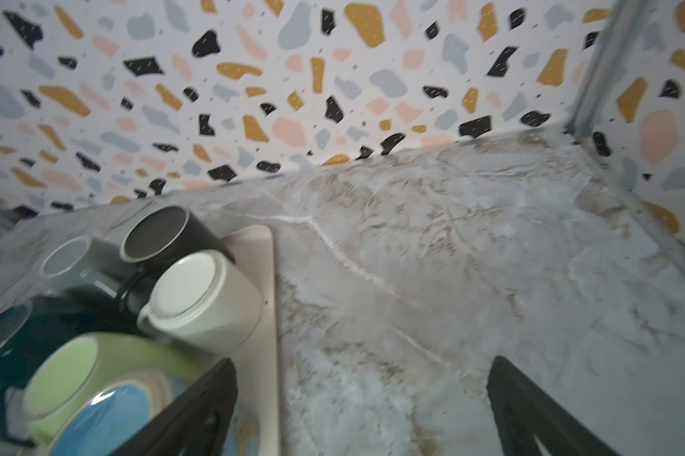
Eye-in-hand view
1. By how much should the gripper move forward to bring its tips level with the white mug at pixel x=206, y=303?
0.126m
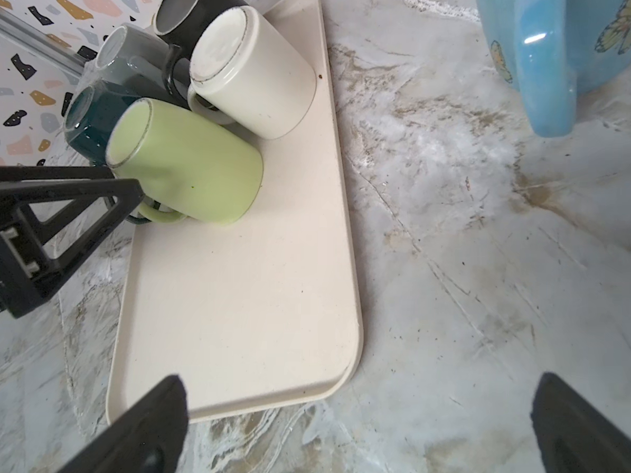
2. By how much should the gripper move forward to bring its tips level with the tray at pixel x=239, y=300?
0.166m
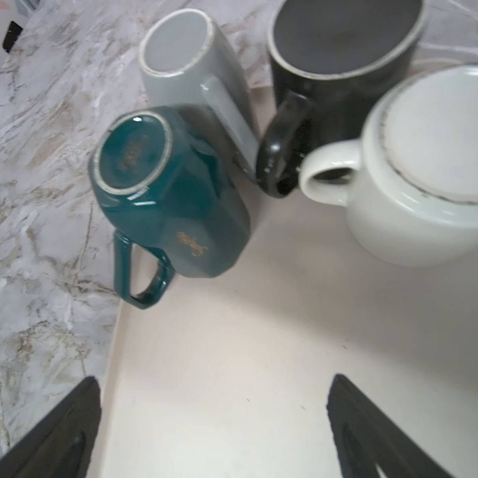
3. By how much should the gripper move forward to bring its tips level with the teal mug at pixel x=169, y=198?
0.065m
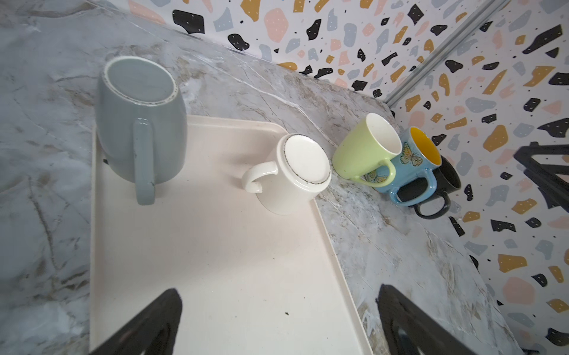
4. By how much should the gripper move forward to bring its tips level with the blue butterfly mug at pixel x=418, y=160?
0.267m
